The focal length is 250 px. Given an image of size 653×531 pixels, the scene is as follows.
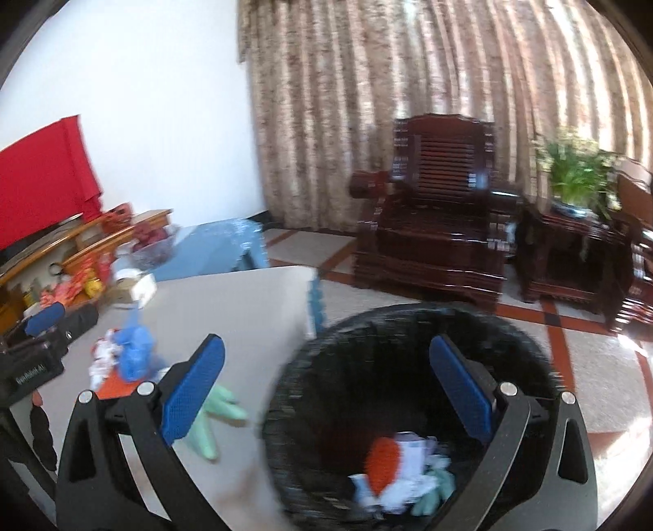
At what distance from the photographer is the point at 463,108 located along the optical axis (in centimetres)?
124.9

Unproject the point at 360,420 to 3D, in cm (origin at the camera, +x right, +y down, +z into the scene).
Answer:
(5.3, 24.5, 34.8)

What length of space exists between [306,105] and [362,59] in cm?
65.6

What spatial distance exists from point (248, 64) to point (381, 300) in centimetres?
268.1

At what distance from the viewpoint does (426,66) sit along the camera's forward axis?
124.4cm

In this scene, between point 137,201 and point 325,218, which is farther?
point 325,218

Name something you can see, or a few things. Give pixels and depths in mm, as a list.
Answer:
- black-lined trash bin [407, 326]: 338 mm
- orange scrubber [381, 462]: 315 mm

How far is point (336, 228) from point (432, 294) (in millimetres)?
1213

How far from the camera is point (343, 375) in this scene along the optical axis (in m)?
0.321

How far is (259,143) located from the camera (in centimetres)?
231.5

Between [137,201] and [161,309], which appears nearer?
[161,309]

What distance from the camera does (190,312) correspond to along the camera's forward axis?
441mm

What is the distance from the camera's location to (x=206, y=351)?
3.52 inches

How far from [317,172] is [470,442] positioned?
2.163 meters

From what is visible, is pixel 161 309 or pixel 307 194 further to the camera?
pixel 307 194

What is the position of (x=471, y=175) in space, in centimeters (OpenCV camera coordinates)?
(89.8, -58.1, 131.1)

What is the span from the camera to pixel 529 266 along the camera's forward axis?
3.427 ft

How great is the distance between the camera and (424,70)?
128.0 centimetres
